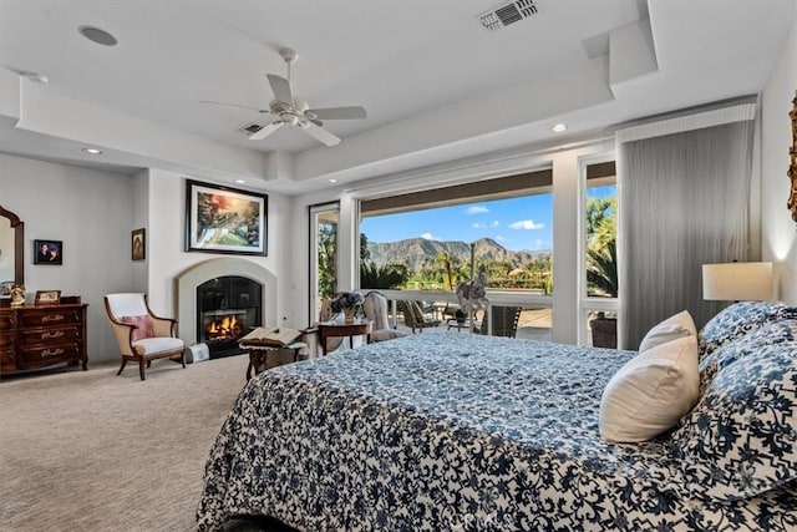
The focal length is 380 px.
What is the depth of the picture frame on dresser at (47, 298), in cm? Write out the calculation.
Edges: (35, 296), (61, 296)
True span ≈ 30.3 cm
Span in pixels = 61 − 35 = 26 px
Distance = focal length × true span / span in pixels = 380 × 30.3 / 26 = 442.8 cm
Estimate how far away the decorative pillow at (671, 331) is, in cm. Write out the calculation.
Edges: (638, 347), (696, 330)
True span ≈ 28.5 cm
Span in pixels = √((696 − 638)² + (347 − 330)²) = 60 px
Distance = focal length × true span / span in pixels = 380 × 28.5 / 60 = 180.5 cm
